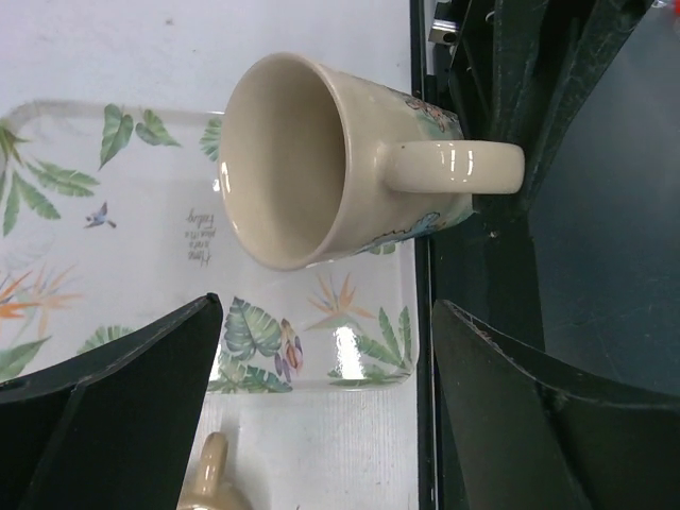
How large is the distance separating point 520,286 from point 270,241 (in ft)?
1.31

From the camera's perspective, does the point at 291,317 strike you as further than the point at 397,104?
Yes

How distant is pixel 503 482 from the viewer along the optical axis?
0.274 ft

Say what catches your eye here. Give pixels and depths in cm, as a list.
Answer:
- mug (319,160): 20.9 cm
- tray (64,117): 45.8 cm

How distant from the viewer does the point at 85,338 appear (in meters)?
0.40

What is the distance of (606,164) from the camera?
1.903 ft

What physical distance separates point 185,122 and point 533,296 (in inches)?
18.11

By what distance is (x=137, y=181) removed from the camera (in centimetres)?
45.1

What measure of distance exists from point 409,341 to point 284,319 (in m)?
0.14

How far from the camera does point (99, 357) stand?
0.299 ft

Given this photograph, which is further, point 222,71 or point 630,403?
point 222,71

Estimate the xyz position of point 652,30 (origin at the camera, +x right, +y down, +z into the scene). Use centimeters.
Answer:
(51.2, -37.2, 67.2)

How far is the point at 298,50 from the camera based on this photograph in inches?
21.24

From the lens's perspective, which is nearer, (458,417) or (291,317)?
(458,417)

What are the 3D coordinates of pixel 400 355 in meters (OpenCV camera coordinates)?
(0.068, 0.104, 0.453)

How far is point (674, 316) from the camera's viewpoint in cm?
53.1

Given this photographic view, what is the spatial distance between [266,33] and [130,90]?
186 mm

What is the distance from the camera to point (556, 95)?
15.6cm
